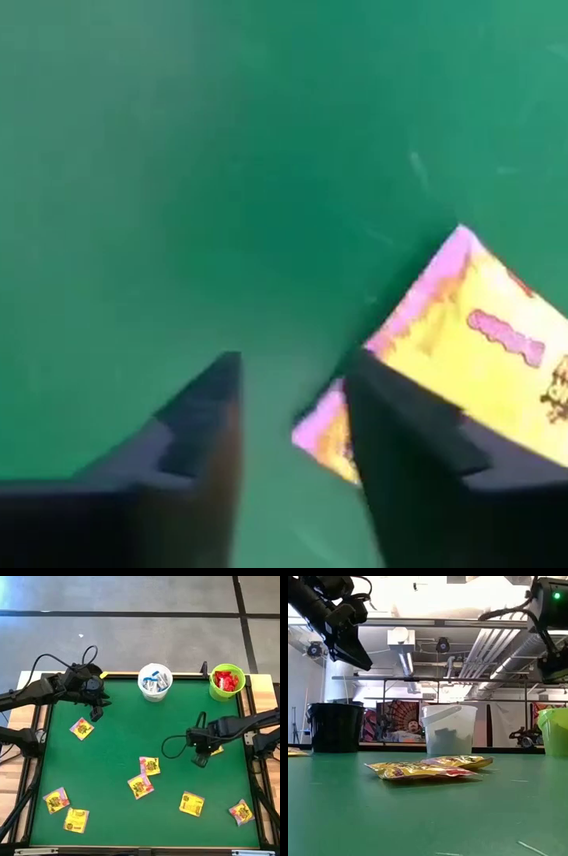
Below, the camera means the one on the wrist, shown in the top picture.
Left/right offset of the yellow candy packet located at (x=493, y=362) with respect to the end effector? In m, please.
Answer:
right: 0.060
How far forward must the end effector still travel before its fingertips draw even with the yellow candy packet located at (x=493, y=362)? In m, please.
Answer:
0.036
